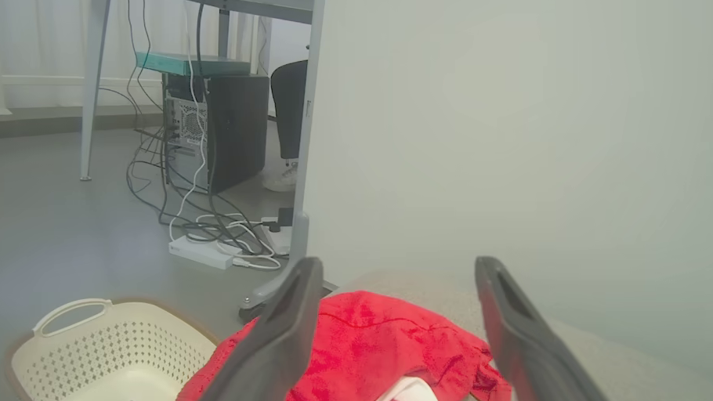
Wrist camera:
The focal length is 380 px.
Estimate the distance between the camera and point [189, 137]. Roughly is fine.
Answer: 1544mm.
What is the range offset of point [62, 14] behind point [591, 41]? Roughly is fine.
Answer: 1412mm.
quick check: point [63, 257] or point [338, 41] closer to cam?
Answer: Point [338, 41].
For this image, determine the depth of point [81, 98]. Roughly is fine.
Answer: 2166mm.
Could you estimate how far point [38, 248] is from the camera? Roughly is fine.
Answer: 1144mm.
Between point [38, 248] and point [591, 41], how far is it? Roughly is fine.
Answer: 1425mm.
